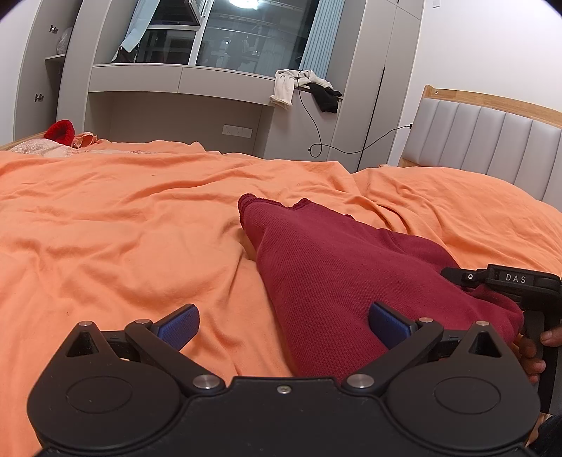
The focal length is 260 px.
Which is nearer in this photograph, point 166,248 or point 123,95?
point 166,248

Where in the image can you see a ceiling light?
(246, 2)

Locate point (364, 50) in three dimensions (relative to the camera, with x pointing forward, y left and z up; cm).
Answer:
(149.1, -57.1, 142.4)

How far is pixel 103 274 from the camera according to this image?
0.171m

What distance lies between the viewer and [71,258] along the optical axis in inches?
6.59

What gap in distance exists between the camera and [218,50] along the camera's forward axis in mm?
1902

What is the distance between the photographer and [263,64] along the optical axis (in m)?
2.107

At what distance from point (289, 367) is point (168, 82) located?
1797mm

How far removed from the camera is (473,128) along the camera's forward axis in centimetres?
94.7

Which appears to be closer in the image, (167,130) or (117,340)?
(117,340)

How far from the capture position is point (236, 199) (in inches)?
15.39

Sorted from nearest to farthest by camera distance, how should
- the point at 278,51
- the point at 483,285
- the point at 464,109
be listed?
the point at 483,285, the point at 464,109, the point at 278,51

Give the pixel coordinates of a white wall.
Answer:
(491,45)

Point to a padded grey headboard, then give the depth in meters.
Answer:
[491,140], 0.855 meters

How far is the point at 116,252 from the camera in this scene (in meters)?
0.197

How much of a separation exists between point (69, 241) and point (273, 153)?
5.462 feet

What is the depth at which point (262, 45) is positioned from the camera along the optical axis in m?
2.010

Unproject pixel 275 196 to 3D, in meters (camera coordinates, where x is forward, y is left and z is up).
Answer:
(0.441, 0.019, 0.079)

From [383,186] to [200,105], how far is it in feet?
6.161

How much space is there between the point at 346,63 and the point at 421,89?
60.6cm

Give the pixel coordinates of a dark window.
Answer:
(225,35)
